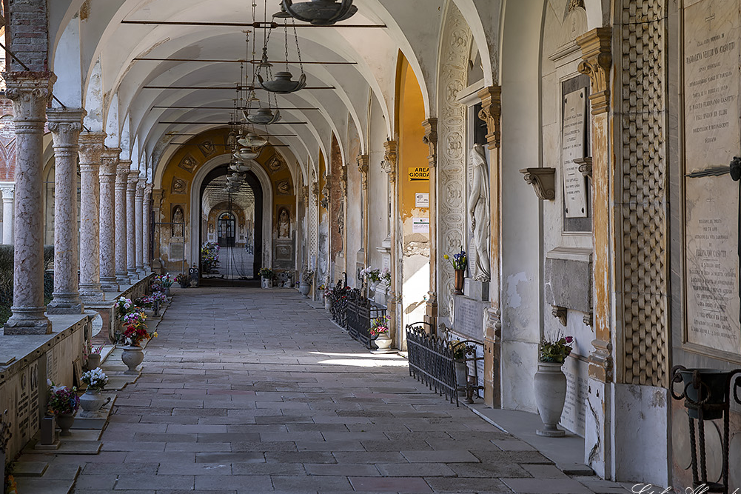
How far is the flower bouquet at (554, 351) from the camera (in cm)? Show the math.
Edges: (538, 349), (572, 349)
Real span ≈ 30.5 cm
Span in pixels = 572 - 538 = 34 px
Focal length ≈ 870 px
Depth = focal length * real span / span in pixels = 870 * 30.5 / 34 = 780.4 cm
